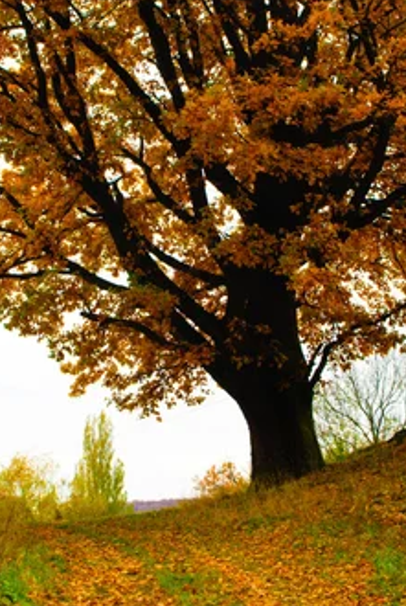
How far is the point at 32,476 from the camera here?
22083 mm

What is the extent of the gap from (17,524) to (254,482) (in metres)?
7.32

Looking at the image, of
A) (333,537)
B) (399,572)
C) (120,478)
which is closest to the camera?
(399,572)

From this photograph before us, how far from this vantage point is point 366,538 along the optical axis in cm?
1202

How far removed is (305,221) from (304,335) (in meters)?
3.56

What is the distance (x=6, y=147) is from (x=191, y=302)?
4557mm

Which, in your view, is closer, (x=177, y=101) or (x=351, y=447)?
(x=177, y=101)

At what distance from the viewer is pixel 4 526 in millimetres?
10819

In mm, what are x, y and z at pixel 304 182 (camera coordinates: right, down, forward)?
(1893, -2261, 17381)

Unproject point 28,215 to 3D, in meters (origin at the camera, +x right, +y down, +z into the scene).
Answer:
(-3.21, -1.61, 16.90)

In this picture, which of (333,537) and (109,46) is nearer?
(333,537)

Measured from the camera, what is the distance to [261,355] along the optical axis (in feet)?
57.3

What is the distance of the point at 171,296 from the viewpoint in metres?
16.7

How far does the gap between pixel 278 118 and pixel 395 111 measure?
1827 mm

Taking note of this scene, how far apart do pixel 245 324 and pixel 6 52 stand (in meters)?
6.84

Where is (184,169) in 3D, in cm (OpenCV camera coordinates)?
(-33, -239, 1657)

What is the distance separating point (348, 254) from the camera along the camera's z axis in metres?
16.1

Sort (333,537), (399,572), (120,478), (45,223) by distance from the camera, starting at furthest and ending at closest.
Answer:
(120,478)
(45,223)
(333,537)
(399,572)

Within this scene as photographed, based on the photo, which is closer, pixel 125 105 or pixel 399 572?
pixel 399 572

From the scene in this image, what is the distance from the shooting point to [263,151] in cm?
1396

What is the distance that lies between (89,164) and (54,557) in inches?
291

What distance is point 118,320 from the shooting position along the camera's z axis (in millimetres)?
18328

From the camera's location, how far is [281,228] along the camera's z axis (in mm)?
16544
